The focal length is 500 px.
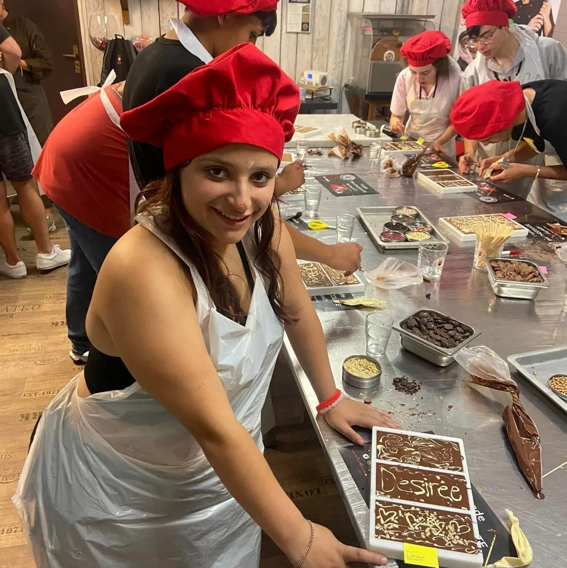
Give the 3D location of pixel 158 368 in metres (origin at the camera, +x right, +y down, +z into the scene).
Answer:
(-0.21, 0.14, 0.83)

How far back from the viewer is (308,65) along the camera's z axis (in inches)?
204

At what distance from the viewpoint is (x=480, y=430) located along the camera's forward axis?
44.5 inches

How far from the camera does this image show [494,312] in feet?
5.19

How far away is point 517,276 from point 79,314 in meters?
1.98

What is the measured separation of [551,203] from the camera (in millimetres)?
2611

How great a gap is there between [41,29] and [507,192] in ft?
14.3

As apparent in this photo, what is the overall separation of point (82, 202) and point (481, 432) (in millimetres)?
1568

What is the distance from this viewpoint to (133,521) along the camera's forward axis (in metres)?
1.11

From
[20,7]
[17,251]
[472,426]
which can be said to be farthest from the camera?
[20,7]

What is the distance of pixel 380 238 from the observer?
1999 millimetres

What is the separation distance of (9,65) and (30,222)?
0.96 m

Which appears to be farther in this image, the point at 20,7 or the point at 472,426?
the point at 20,7

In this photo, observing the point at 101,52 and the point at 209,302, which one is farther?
the point at 101,52

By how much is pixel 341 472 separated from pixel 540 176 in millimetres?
2010

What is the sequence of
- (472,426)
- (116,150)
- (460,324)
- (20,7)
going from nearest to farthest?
(472,426) < (460,324) < (116,150) < (20,7)

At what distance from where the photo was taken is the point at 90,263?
2.21 m

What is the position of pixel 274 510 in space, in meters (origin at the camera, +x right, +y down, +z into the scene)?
(-0.02, 0.40, 0.89)

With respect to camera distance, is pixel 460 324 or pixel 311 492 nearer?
pixel 460 324

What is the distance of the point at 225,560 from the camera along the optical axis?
1220 millimetres

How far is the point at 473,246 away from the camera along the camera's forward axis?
2.04 m

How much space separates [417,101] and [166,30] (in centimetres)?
268

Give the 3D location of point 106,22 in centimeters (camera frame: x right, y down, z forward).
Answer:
(-145, -215, 408)
